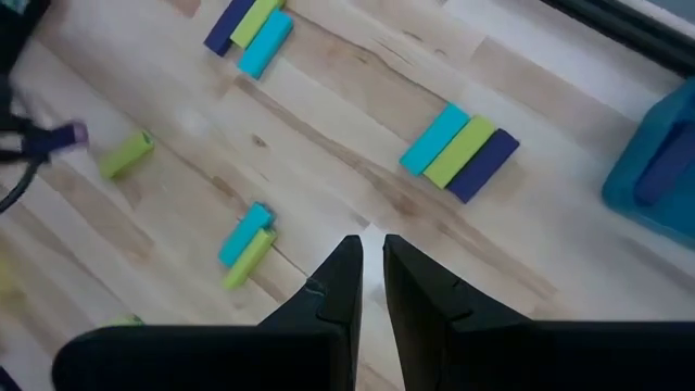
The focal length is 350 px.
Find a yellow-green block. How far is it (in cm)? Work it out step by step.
Pixel: (476, 131)
Edges: (432, 181), (487, 120)
Span in the image = √((487 - 432)² + (181 - 120)²) = 82 px
Real span ≈ 7.7 cm
Distance from the camera = focal length · real span / span in the image = 350 · 7.7 / 82 = 32.9 cm
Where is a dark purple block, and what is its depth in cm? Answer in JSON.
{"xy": [218, 42], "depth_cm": 39.9}
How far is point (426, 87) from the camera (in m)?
0.360
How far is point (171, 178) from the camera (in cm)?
42.1
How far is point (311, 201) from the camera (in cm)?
38.2
